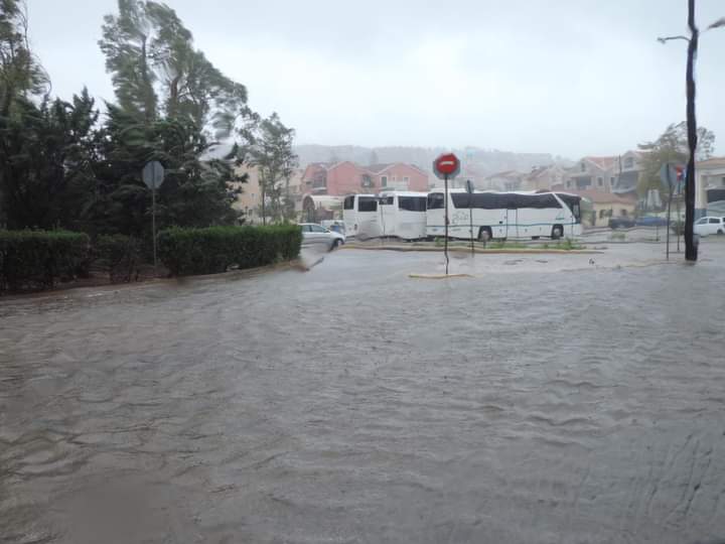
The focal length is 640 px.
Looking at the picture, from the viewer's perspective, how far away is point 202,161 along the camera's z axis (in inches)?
798

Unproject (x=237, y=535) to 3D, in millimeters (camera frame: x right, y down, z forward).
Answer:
(-534, 1121, 2707)

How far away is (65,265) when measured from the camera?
516 inches

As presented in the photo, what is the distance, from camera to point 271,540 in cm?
267

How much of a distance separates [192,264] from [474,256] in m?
9.91

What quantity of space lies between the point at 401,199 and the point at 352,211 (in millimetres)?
3158

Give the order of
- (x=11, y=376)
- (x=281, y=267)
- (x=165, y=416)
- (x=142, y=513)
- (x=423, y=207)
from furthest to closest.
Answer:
(x=423, y=207) > (x=281, y=267) > (x=11, y=376) > (x=165, y=416) > (x=142, y=513)

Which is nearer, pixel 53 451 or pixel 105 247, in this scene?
pixel 53 451

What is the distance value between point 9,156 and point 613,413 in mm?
17473

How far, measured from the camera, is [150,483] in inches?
128

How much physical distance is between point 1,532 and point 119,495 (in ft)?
1.73

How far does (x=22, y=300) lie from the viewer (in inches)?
455

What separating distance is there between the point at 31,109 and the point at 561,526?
18702 mm

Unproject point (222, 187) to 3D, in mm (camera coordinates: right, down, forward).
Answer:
(-4562, -2731, 20656)

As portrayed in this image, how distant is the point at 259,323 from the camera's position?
8273 millimetres

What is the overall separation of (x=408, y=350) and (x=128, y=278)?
33.3 ft

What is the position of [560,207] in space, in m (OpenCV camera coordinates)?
(11.56, -3.79, 37.16)

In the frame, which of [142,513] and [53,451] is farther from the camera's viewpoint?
[53,451]

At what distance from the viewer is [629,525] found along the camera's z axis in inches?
110

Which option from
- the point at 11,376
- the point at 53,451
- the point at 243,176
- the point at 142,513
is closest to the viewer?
the point at 142,513

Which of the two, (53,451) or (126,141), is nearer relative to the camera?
(53,451)

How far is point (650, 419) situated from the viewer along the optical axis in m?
4.21

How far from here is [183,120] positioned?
67.5ft
